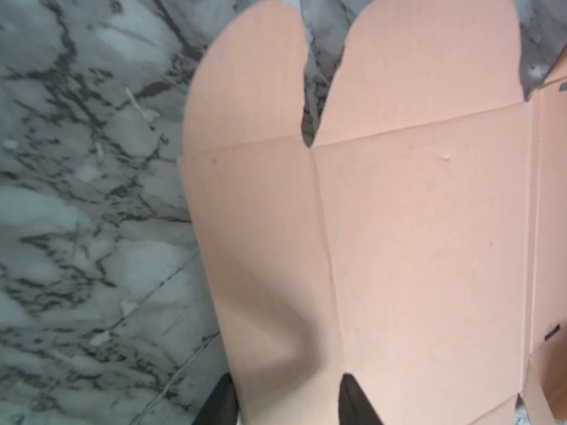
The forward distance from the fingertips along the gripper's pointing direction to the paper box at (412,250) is 3.7 cm.
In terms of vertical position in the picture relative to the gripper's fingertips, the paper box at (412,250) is further up.
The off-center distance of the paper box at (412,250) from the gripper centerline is 5.1 cm to the right.
